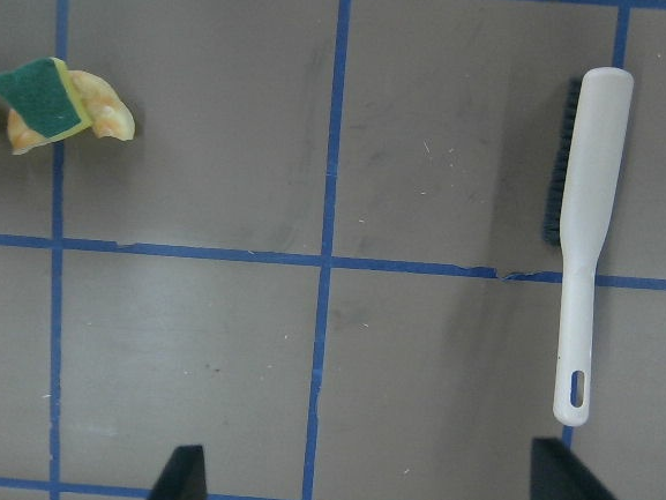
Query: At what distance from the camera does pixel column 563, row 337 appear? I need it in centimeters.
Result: Estimated at 43.9 cm.
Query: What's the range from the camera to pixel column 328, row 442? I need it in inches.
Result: Around 19.8 in.
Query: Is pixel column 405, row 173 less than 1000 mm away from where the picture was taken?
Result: Yes.
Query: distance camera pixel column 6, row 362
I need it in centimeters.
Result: It's 49.4 cm away.
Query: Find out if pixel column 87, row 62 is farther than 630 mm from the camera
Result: No.
